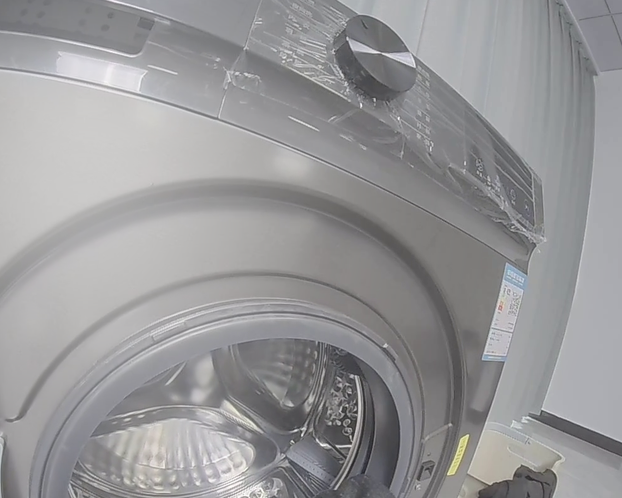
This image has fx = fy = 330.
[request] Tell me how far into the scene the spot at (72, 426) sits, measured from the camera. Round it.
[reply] I'd estimate 5 in.
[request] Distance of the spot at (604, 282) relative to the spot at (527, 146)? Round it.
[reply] Roughly 48 in.
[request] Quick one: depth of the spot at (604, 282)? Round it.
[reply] Estimated at 68 in.
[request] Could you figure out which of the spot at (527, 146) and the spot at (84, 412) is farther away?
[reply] It's the spot at (527, 146).
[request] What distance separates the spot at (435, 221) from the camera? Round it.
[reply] Looks like 10 in.
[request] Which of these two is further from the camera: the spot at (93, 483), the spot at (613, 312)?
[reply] The spot at (613, 312) is deeper.
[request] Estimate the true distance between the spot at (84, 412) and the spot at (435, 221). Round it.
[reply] They're about 11 in apart.
